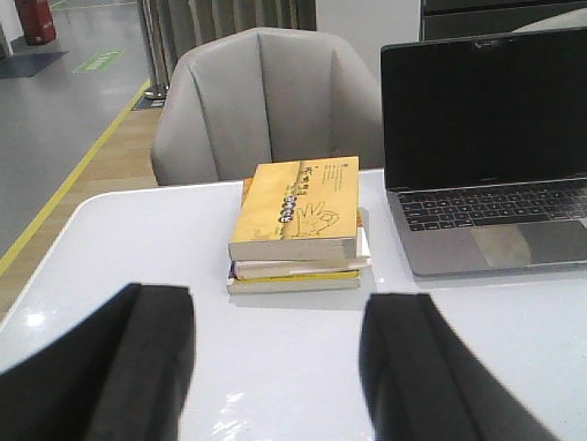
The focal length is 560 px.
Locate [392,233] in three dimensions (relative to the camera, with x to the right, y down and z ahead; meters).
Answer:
(0.129, 0.017, 0.742)

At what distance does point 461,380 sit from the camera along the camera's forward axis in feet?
0.285

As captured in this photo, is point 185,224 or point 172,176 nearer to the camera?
point 185,224

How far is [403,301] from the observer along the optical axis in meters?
0.109

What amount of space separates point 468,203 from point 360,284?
225 millimetres

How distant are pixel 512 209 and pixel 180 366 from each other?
0.720m

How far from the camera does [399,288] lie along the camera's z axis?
2.109 ft

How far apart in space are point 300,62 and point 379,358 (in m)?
1.077

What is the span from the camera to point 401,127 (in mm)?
792

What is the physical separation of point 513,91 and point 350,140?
0.394 metres

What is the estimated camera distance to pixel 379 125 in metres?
1.067

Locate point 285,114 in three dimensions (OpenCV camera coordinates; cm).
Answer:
(-1.7, -21.7, 115.5)

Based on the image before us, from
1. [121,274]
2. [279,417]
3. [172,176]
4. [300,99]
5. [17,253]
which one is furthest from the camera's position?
[17,253]

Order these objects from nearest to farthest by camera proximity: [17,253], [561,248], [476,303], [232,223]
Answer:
[476,303] < [561,248] < [232,223] < [17,253]

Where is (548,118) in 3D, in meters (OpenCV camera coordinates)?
(0.352, -0.141, 0.788)

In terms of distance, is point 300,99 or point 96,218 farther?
point 300,99

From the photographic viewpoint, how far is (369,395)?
10.5 cm

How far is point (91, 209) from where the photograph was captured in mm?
870

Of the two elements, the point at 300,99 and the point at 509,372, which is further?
the point at 300,99

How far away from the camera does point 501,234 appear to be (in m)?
0.701

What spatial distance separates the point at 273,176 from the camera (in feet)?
2.546

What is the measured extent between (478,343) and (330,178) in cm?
28.5

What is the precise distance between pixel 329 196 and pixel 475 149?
246 millimetres
